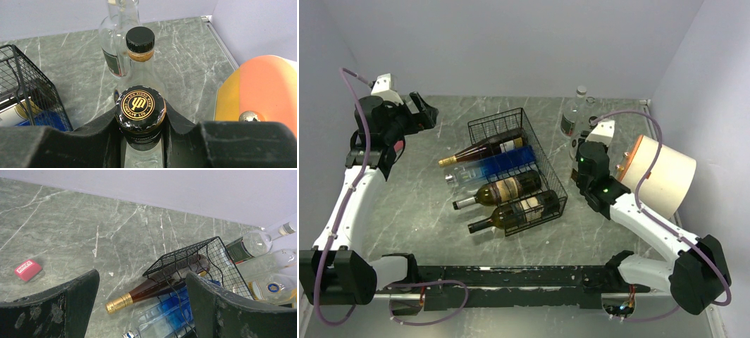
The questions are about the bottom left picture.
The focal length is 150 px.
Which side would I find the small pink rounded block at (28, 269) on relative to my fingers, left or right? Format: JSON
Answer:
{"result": "left"}
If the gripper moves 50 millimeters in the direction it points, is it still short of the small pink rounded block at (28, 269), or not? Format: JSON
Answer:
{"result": true}
